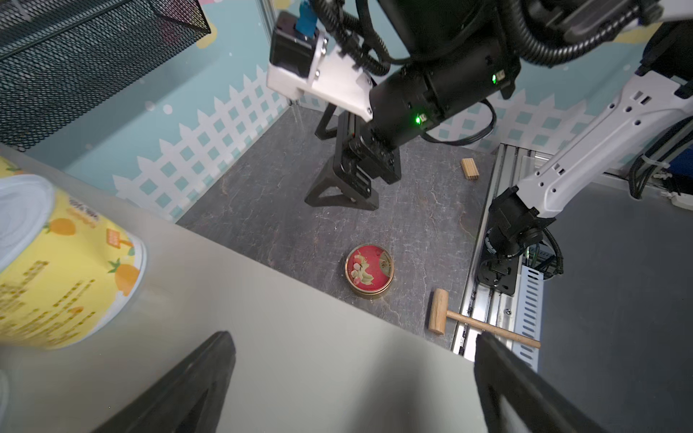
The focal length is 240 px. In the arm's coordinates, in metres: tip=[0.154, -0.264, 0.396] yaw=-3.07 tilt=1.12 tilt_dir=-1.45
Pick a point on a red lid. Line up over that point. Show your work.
Red lid: pixel (369, 271)
Going straight down, the gripper lands at: (356, 363)
Gap right in the picture ~ 0.006 m
Gap up in the picture ~ 0.183 m
Picture right, in the arm's axes = (cos(yaw), sin(yaw)) = (cos(-3.07), sin(-3.07)) = (-0.997, -0.072)
Picture up, in the arm's axes = (-sin(yaw), cos(yaw)) = (0.072, -0.997)
Move = gap right * picture right + gap up * picture up = 0.006 * (-0.997, -0.072) + 0.183 * (0.072, -0.997) = (0.007, -0.183) m
Target = tip + move = (0.154, -0.264) + (0.007, -0.183) = (0.161, -0.447) m
Length of the move = sqrt(0.007**2 + (-0.183)**2) = 0.183 m
Lined up before moving (within 0.02 m)? 0.183 >= 0.02, so no
